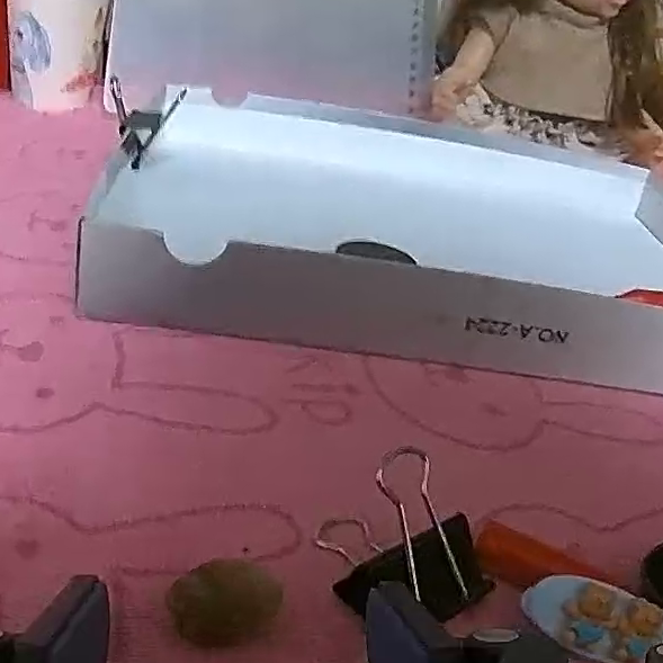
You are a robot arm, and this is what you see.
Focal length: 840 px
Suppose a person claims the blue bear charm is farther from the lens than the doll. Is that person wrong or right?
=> wrong
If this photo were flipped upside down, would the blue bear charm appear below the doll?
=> no
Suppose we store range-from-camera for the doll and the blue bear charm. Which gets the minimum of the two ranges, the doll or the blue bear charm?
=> the blue bear charm
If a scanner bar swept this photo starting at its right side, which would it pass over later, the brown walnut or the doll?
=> the brown walnut
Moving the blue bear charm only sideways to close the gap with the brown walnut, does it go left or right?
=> left
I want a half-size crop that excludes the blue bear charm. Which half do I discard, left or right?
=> right
